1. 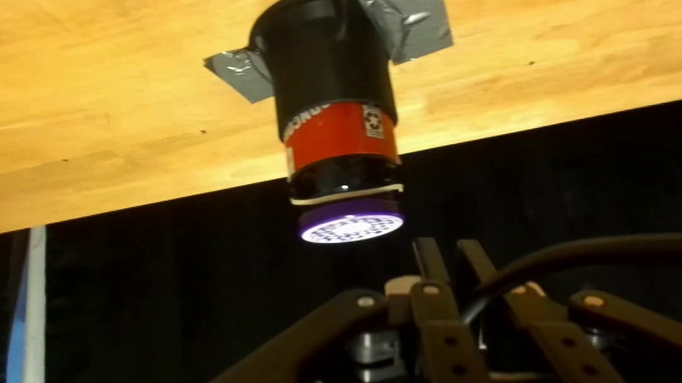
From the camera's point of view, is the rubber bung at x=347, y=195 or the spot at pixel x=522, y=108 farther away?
The spot at pixel x=522, y=108
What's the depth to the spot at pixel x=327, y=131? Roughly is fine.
Approx. 27 centimetres
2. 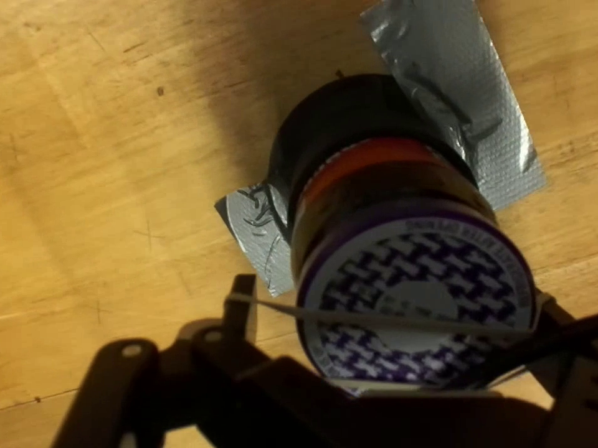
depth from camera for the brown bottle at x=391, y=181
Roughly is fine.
Approx. 13 centimetres
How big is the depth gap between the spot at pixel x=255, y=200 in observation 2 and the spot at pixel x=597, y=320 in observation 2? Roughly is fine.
Approx. 14 centimetres
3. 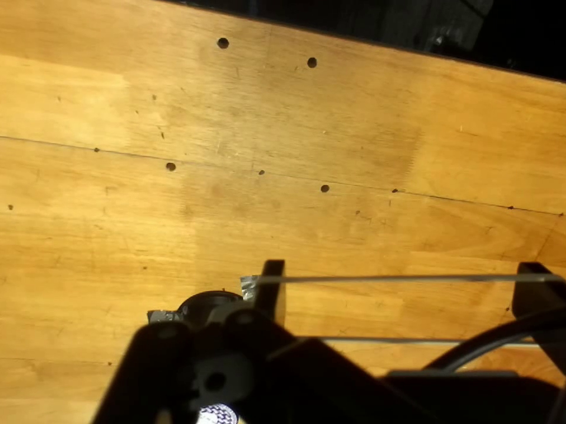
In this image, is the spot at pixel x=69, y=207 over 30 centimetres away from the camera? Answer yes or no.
Yes
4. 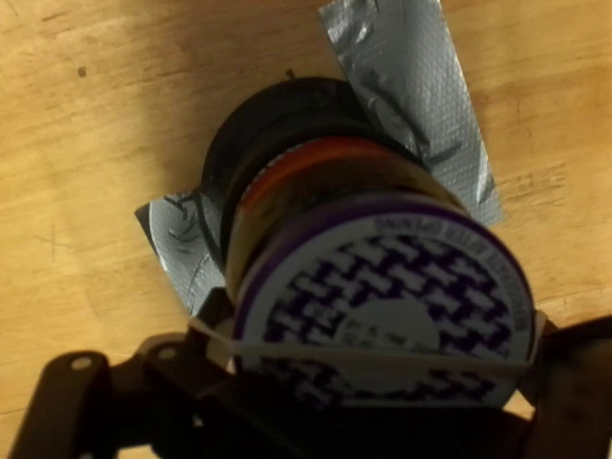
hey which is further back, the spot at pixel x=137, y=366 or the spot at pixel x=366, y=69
The spot at pixel x=366, y=69
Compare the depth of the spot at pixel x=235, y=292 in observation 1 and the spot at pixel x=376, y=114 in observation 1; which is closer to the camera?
The spot at pixel x=376, y=114 in observation 1
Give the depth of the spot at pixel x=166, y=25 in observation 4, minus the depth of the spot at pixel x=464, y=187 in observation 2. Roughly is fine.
6 centimetres
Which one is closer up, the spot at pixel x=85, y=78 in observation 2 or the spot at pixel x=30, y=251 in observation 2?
The spot at pixel x=85, y=78 in observation 2
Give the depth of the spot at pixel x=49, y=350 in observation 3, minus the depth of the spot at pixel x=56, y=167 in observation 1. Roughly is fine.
12 centimetres
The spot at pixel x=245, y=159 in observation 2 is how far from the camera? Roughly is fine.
Approx. 25 centimetres
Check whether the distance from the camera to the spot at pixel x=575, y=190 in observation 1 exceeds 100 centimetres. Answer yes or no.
No
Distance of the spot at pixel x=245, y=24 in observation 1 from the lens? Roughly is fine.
Approx. 30 centimetres
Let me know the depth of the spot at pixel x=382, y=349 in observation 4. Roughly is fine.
Approx. 10 centimetres
